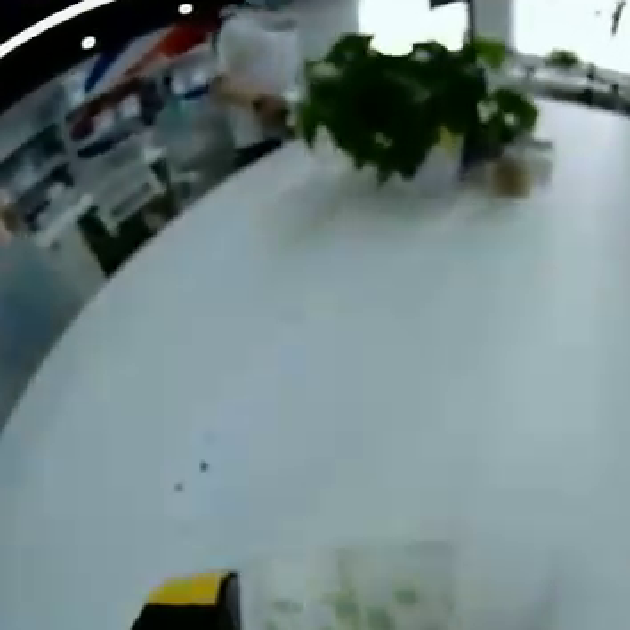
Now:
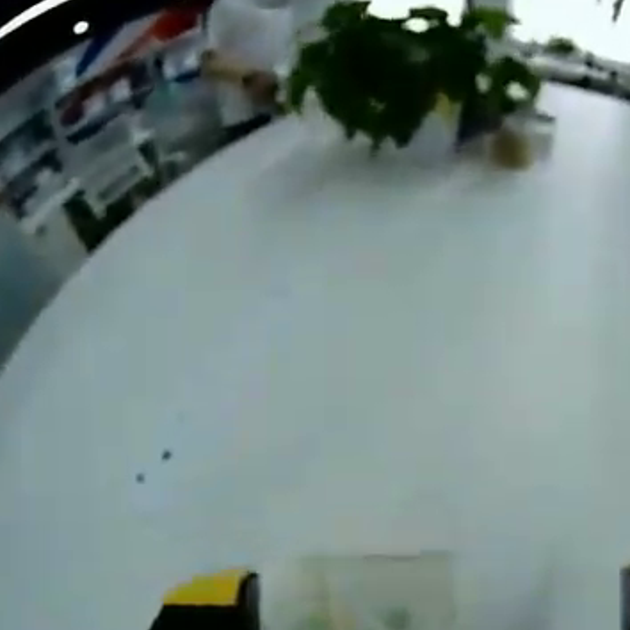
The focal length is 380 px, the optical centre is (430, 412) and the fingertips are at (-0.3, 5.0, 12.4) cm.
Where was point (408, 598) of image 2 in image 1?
[416, 580]
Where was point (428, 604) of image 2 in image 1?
[432, 585]
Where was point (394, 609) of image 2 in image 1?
[404, 589]
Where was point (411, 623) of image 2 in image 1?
[419, 601]
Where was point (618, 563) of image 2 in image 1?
out of view
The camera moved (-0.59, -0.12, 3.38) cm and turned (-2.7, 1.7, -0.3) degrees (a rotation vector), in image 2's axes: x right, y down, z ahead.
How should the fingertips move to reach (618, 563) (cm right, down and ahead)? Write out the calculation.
Same point in image 1: out of view, so can't triangulate
Estimated depth ≈ 20.8 cm
Right of the camera ≈ 12.0 cm
Down from the camera ≈ 9.6 cm
From the fingertips = (right, down, depth) − fingertips = (12.0, 9.6, 20.8) − (-0.3, 5.0, 12.4) = (12.3, 4.6, 8.4) cm
Would the fingertips close on that exact spot? no
